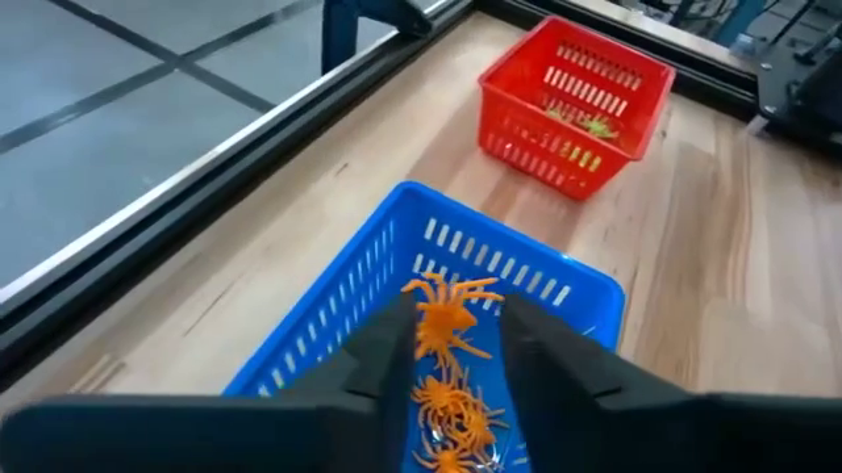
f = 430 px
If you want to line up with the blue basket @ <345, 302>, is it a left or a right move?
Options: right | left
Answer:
left
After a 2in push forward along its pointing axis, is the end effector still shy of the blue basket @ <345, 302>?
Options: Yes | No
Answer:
Yes
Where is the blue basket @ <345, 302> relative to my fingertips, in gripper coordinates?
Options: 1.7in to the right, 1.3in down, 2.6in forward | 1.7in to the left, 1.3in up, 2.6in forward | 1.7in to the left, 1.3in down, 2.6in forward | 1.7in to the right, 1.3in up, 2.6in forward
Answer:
1.7in to the left, 1.3in down, 2.6in forward
